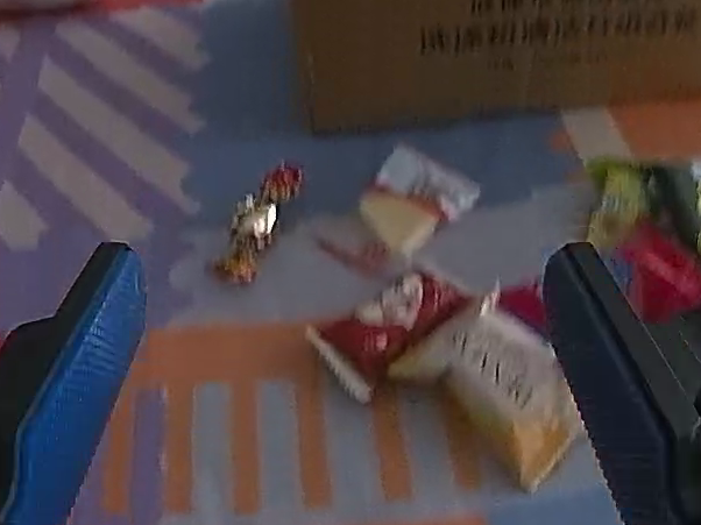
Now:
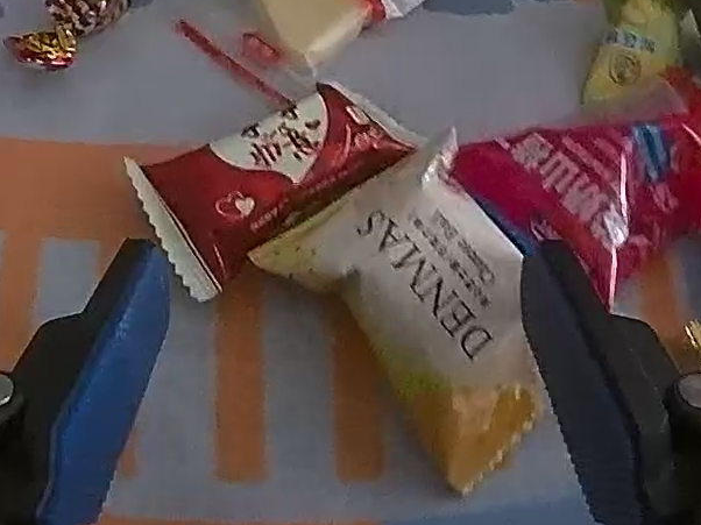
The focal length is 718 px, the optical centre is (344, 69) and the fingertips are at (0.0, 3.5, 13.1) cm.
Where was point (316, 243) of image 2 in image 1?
[424, 357]
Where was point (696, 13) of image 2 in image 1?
[656, 176]
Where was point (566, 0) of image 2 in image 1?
[567, 183]
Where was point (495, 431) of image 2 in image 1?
[545, 450]
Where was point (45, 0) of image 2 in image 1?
[230, 239]
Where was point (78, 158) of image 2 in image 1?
[270, 332]
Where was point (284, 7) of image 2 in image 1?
[384, 223]
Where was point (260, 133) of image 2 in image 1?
[383, 301]
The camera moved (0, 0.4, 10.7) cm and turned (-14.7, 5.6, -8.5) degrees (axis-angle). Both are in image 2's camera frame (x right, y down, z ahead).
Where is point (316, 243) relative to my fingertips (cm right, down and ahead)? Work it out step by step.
Same point in image 1: (424, 357)
Lens distortion: too large to triangulate
Depth by eye ≈ 13.2 cm
Right of the camera = (x − centre x) × depth ÷ focal length = (316 − 344) × 13.2 ÷ 718 = -0.5 cm
Down from the camera = (y − centre y) × depth ÷ focal length = (243 − 69) × 13.2 ÷ 718 = 3.2 cm
Offset = (right, down, depth) − fingertips = (-0.5, 3.2, 13.2) − (0.0, 3.5, 13.1) = (-0.5, -0.3, 0.1) cm
Would the fingertips close on that exact spot? yes
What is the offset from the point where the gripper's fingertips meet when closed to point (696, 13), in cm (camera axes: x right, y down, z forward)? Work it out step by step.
Same point in image 1: (656, 176)
Lens distortion: noticeable, but triangulation still works here
Without the rotation = (656, 176) rotated by (14.7, -5.6, 8.5) degrees = (568, 29)
Parallax in x = 568 − 696 = -128 px
Pixels from centre = 568 − 344 = 224 px
Depth = (focal length × move right − pixels from centre × move ahead) ÷ parallax = (718 × 0 − 224 × 10.7) ÷ (-128) = (0 − 2396.8) ÷ (-128) = -2396.8 ÷ (-128) = 18.7 cm
Right of the camera ≈ 10.0 cm
Down from the camera ≈ -1.6 cm
Offset = (right, down, depth) − fingertips = (10.0, -1.6, 18.7) − (0.0, 3.5, 13.1) = (10.0, -5.1, 5.6) cm
Would the fingertips close on that exact spot? no
